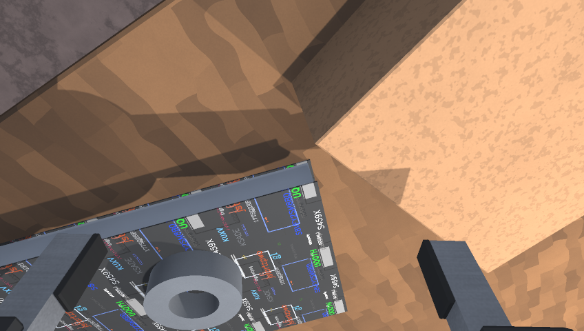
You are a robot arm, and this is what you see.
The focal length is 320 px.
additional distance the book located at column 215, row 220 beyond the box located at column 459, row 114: 70 millimeters
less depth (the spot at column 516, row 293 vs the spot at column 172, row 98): The spot at column 172, row 98
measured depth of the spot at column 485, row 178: 148 millimeters
